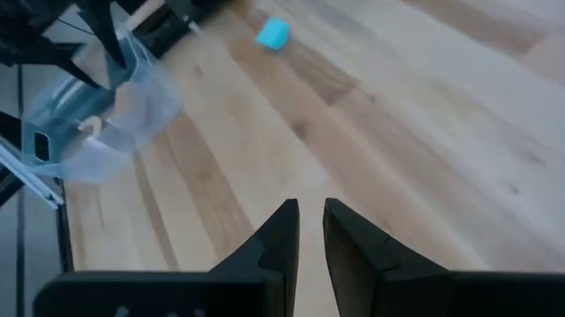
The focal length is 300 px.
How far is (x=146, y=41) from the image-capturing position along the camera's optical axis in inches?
18.23

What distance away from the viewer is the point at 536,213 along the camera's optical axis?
0.649 ft

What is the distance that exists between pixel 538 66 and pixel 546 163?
82 mm

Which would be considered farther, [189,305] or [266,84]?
[266,84]

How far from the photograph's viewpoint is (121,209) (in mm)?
375

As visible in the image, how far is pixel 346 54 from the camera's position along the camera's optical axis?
0.317 m

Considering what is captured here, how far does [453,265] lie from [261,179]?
0.179 metres

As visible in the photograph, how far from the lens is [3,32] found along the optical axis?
0.280 meters

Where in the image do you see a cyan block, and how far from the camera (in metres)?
[272,33], 0.353 metres

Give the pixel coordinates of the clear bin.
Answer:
(105,123)

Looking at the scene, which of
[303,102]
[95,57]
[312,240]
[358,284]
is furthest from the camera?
[95,57]

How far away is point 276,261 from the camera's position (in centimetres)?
6.2

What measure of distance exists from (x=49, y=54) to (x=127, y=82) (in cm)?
10.3

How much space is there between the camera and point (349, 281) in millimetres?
76

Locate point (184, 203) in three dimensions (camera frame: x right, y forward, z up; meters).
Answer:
(-0.110, 0.335, -0.050)

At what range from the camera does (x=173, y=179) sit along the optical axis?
14.03 inches

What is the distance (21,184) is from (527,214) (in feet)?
2.184

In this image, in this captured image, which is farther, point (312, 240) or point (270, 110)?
point (270, 110)

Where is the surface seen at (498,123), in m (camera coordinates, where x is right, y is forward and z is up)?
(0.167, 0.229, 0.027)
